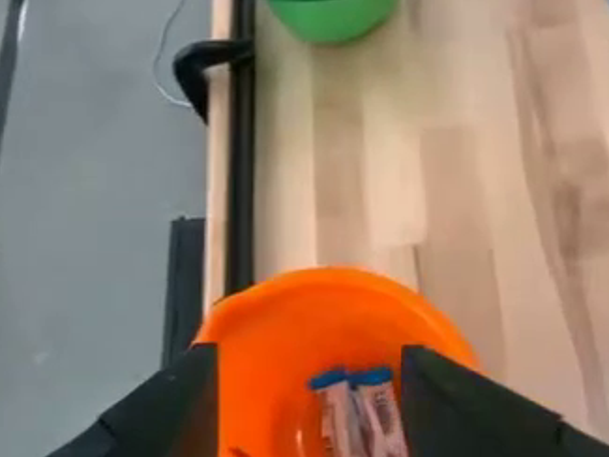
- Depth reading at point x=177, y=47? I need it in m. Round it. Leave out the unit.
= 1.7
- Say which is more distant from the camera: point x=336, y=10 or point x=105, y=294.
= point x=105, y=294
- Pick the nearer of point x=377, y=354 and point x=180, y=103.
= point x=377, y=354
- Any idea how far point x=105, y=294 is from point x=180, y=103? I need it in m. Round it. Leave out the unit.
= 0.5
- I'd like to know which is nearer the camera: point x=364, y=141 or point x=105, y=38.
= point x=364, y=141
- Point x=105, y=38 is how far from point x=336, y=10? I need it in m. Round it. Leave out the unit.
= 1.5
